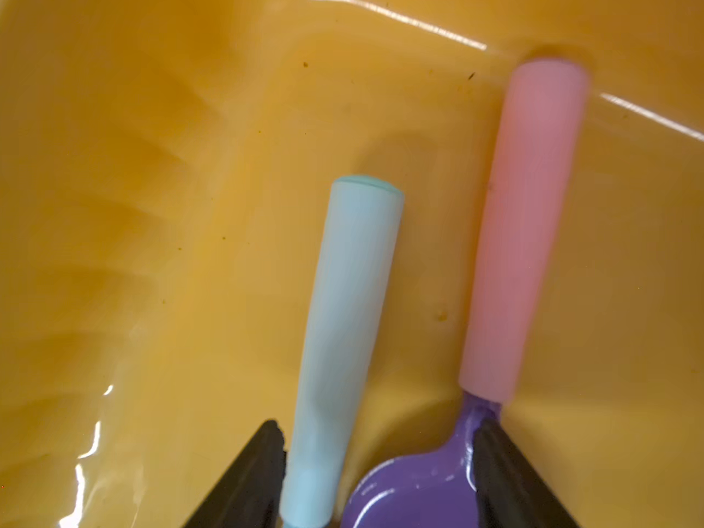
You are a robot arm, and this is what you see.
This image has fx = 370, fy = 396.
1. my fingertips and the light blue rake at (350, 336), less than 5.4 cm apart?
Yes.
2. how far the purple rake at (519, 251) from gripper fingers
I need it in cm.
6.2 cm from the fingertips.
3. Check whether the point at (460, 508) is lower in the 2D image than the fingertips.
Yes.
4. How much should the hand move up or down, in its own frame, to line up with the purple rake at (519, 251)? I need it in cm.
Shift 3.5 cm up.
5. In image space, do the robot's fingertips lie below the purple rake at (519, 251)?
Yes.
